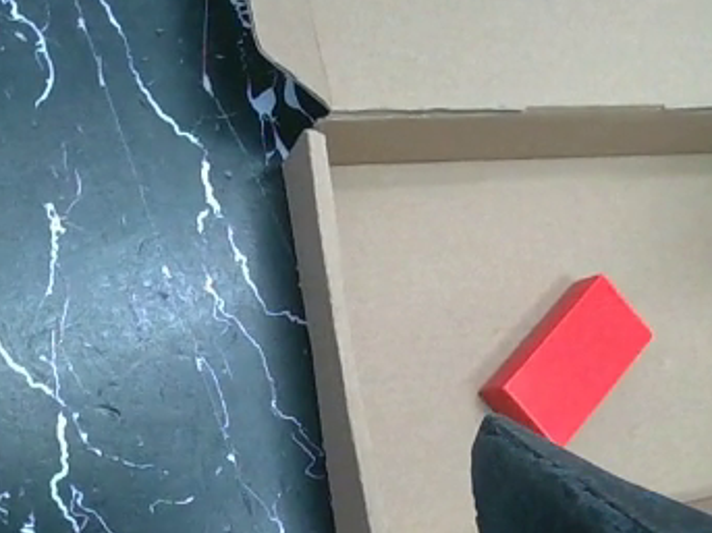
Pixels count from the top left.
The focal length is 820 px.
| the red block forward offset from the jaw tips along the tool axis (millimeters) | 74 |
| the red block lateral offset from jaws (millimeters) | right 102 |
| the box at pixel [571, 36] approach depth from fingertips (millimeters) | 166 |
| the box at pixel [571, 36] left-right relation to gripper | right |
